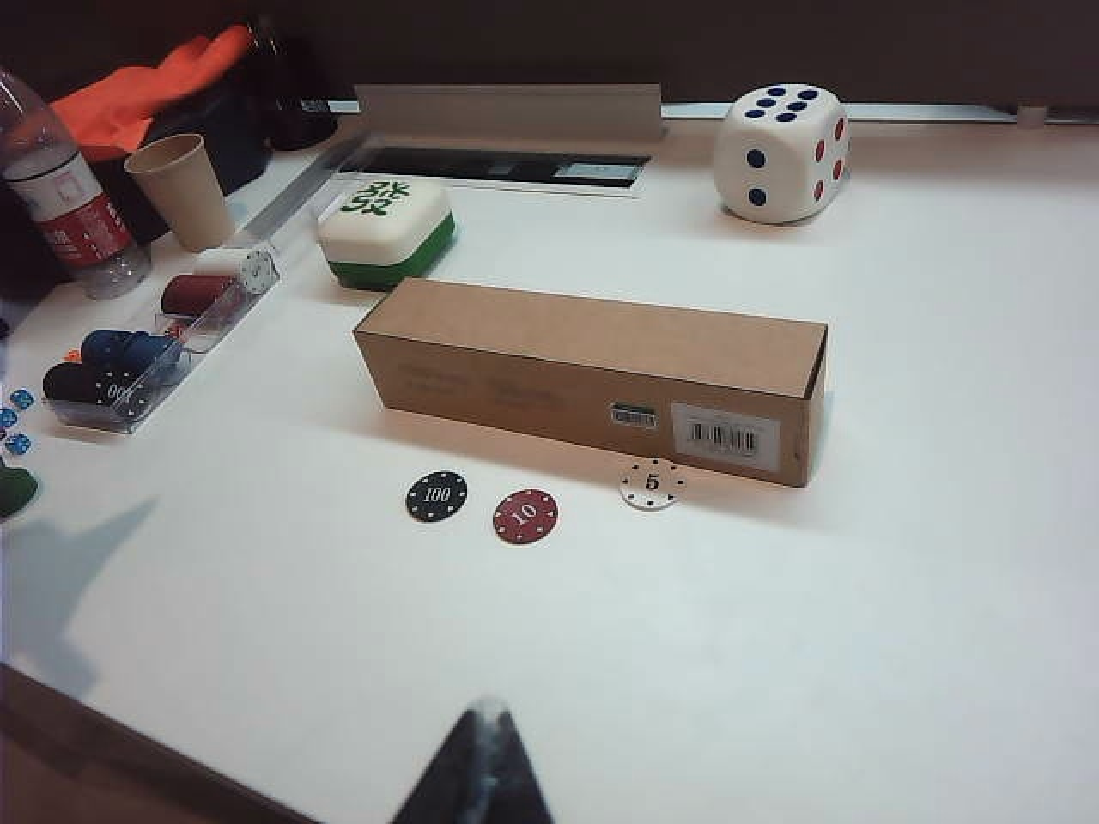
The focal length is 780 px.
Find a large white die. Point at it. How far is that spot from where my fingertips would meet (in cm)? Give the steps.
Where the fingertips would meet: pixel (486, 713), depth: about 9.6 cm
Large white die: pixel (782, 153), depth: about 58.8 cm
Ahead = object depth - fingertip depth = 58.8 - 9.6 = 49.2 cm
Right of the fingertips: about 17.6 cm
Down from the fingertips: about -22.9 cm
Distance = sqrt(ahead^2 + right^2 + down^2) = sqrt(49.2^2 + 17.6^2 + (-22.9)^2) = 57.1 cm
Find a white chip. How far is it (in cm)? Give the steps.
Pixel: (651, 486)
Edge pixels: (620, 484), (684, 484)
Apparent size = 684 - 620 = 64 px
Real size: about 3.7 cm
Distance = focal length * real size / apparent size = 780 * 3.7 / 64 = 45.1 cm
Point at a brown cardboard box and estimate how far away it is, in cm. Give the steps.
Pixel: (593, 376)
Edge pixels: (579, 444), (597, 299)
Apparent size = sqrt((597 - 579)^2 + (444 - 299)^2) = 146 px
Real size: about 9.1 cm
Distance = focal length * real size / apparent size = 780 * 9.1 / 146 = 48.6 cm
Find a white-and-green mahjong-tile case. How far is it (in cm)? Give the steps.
Pixel: (387, 232)
Edge pixels: (323, 254), (449, 204)
Apparent size = sqrt((449 - 323)^2 + (254 - 204)^2) = 136 px
Real size: about 11.5 cm
Distance = focal length * real size / apparent size = 780 * 11.5 / 136 = 66.0 cm
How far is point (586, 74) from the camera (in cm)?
80.6
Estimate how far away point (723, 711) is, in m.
0.355
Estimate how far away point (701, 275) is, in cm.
60.2
